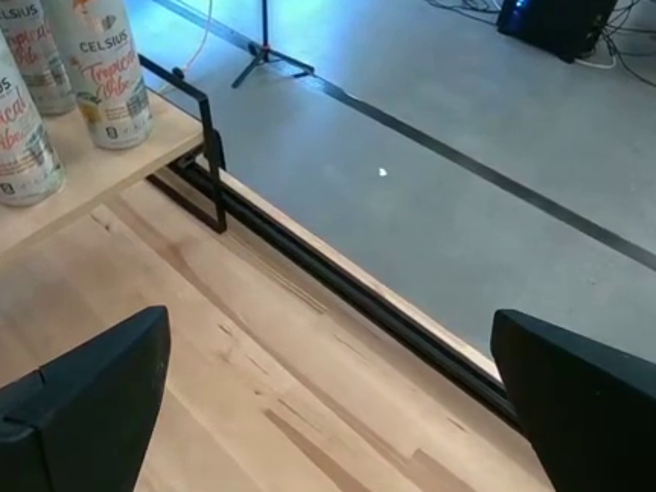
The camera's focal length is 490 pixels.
Prompt: Please report the distance between the lens and point <538, 192>.
[A] 1.9 m
[B] 1.2 m
Response: A

Prompt: Which is nearer to the camera, would you say: point <191, 256> or point <359, 133>?
[A] point <359, 133>
[B] point <191, 256>
Response: B

Prompt: Point <417, 92> is further than point <585, 267> by how much?
[A] 1.1 m
[B] 3.8 m
[C] 0.6 m
[D] 2.1 m
Response: C

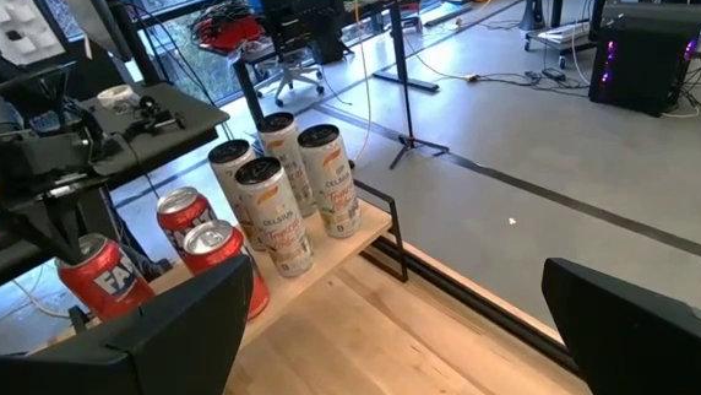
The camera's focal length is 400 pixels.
Prompt: Please report the distance between the lens and point <189, 9>.
[A] 1.4 m
[B] 6.5 m
[C] 3.0 m
Response: C

Prompt: Which is nearer to the camera, would you say: point <232, 54> or point <514, 76>?
[A] point <514, 76>
[B] point <232, 54>
Response: B

Prompt: Point <438, 70> is further than point <683, 314> by how much?
[A] 3.5 m
[B] 1.9 m
[C] 6.7 m
Response: A

